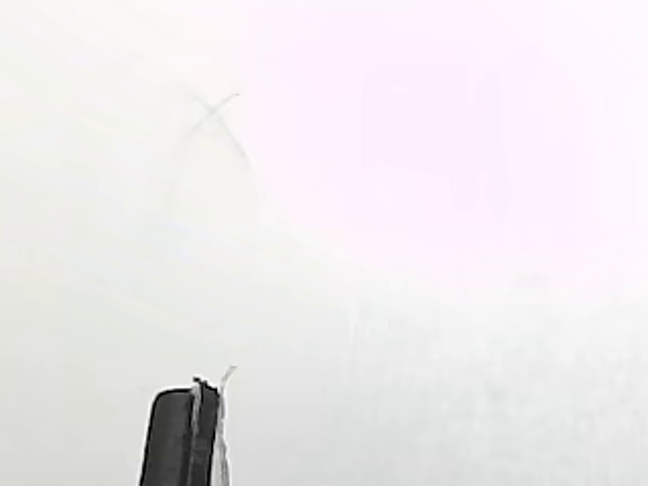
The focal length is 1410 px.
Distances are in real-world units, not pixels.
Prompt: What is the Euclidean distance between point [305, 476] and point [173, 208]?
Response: 5 centimeters

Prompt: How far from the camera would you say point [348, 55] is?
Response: 24 centimeters

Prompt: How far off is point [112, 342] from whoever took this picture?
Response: 22 centimeters

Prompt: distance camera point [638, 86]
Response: 24 centimeters

